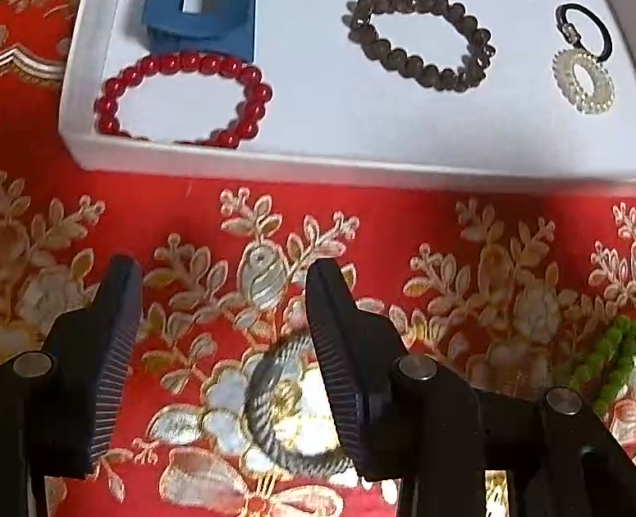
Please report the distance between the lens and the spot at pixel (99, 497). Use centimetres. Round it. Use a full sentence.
The depth of the spot at pixel (99, 497) is 16cm.
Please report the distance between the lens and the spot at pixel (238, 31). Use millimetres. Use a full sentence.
From the viewpoint of this photo, the spot at pixel (238, 31) is 205mm away.
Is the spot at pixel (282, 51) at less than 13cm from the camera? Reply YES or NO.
NO
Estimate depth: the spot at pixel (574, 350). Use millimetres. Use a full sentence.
Measured from the camera, the spot at pixel (574, 350) is 219mm away.
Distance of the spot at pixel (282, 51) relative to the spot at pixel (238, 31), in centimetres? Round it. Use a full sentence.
Measured in 3D, the distance from the spot at pixel (238, 31) to the spot at pixel (282, 51) is 2cm.
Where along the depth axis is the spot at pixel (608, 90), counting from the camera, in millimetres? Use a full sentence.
Looking through the camera, the spot at pixel (608, 90) is about 261mm away.
